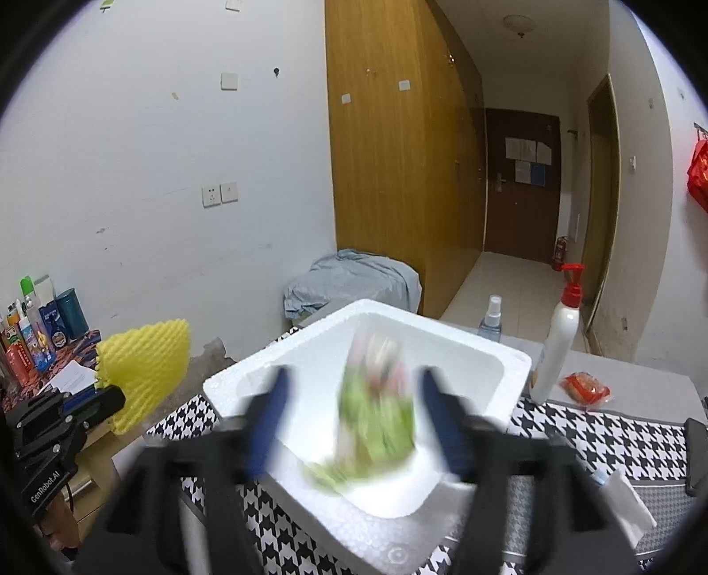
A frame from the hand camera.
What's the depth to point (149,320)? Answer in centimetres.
I'd say 81.9 cm.

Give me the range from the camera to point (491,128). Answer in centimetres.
Depth: 272.1 cm.

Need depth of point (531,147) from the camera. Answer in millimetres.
Around 2526 mm.

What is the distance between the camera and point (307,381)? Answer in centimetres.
Point (307,381) sits about 22.2 cm away.

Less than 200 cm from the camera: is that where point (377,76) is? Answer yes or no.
yes

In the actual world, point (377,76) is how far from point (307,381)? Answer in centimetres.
Best guess: 154.6 cm.

